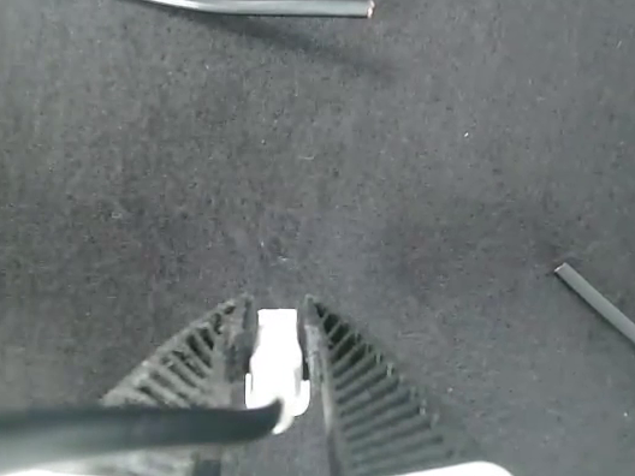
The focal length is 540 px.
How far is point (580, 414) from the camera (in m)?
0.184
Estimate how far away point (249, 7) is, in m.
0.173
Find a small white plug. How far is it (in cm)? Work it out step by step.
Pixel: (276, 370)
Endpoints: (248, 372), (303, 372)
Size in pixels = 303 − 248 = 55 px
Physical size ≈ 1.2 cm
Depth = focal length × physical size / size in pixels = 540 × 1.2 / 55 = 11.8 cm
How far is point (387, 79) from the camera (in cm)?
17.4
